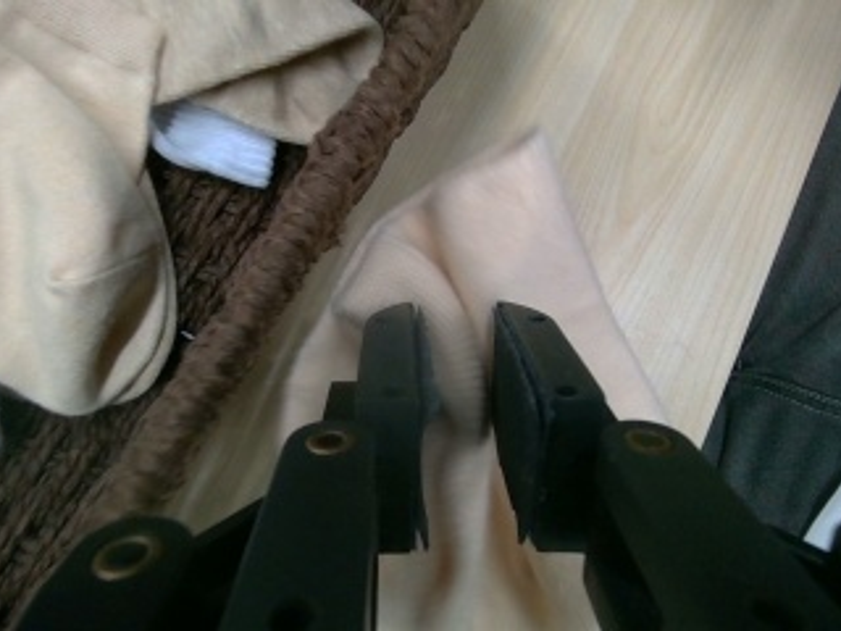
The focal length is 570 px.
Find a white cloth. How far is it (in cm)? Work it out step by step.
Location: (208, 143)
Endpoints: (203, 170), (221, 115)
Size in pixels = sqrt((221 - 203)**2 + (170 - 115)**2) = 58 px
Real size ~ 1.9 cm
Distance = focal length * real size / size in pixels = 570 * 1.9 / 58 = 18.7 cm
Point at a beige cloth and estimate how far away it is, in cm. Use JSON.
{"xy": [3, 90], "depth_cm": 15.4}
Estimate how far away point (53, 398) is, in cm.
16.2
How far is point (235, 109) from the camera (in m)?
0.184
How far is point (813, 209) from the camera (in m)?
0.327
